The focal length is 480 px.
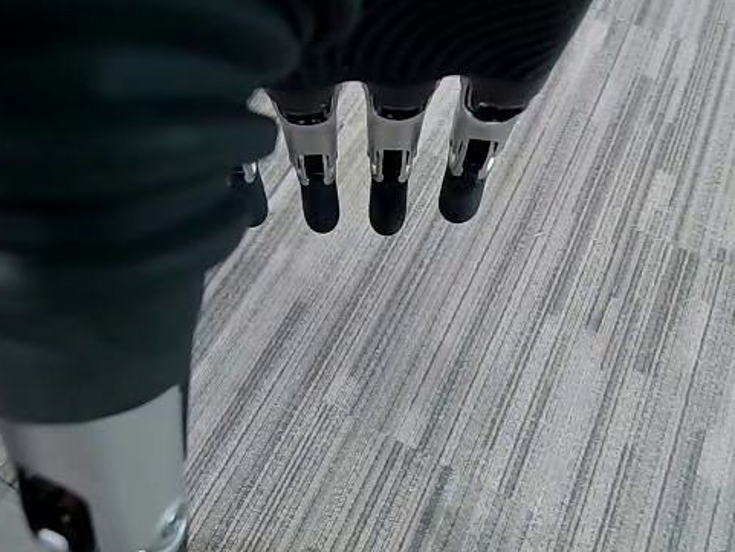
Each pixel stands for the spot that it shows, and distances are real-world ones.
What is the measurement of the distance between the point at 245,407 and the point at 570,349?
0.431m

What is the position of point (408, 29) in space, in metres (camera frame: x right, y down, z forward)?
(0.006, -0.035, 0.074)

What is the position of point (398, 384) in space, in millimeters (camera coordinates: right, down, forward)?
(39, 139, 613)

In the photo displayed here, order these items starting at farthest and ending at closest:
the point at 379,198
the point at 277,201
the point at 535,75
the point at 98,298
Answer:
1. the point at 277,201
2. the point at 379,198
3. the point at 535,75
4. the point at 98,298

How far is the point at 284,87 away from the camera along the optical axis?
80mm

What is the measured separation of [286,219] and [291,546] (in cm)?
44.7

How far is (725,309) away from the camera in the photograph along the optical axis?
671 mm

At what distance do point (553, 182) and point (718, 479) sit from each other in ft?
1.469

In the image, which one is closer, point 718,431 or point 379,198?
point 379,198

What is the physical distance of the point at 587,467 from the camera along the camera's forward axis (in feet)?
1.889

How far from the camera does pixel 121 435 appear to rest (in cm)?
6.2

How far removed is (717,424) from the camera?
603mm

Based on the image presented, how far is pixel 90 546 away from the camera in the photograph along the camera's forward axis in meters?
0.065

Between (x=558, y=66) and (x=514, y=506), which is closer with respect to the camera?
(x=514, y=506)

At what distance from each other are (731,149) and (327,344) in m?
0.683

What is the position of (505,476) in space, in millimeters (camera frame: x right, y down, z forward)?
(165, 241, 568)

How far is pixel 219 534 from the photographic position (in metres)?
0.531

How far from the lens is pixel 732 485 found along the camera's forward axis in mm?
572

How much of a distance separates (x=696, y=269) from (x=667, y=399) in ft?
0.649

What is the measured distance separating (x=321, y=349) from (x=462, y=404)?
0.195m

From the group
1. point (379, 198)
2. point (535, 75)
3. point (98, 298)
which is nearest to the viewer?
point (98, 298)

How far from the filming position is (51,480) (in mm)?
62

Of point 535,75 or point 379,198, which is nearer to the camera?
point 535,75
